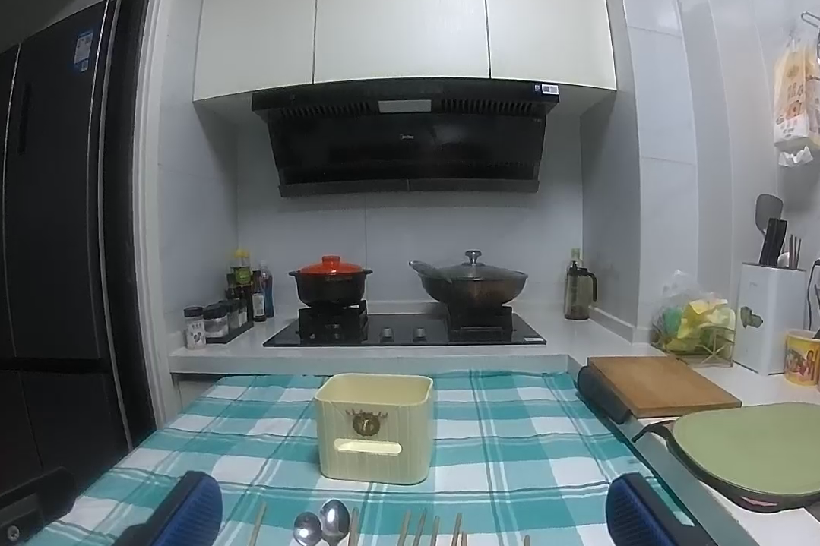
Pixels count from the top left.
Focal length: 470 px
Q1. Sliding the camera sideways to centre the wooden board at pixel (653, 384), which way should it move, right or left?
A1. Right.

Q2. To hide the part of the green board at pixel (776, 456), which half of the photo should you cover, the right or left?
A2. Right.

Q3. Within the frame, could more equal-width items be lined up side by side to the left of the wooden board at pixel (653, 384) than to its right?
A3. Yes.

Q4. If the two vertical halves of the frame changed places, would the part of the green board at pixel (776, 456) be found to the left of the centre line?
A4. Yes.

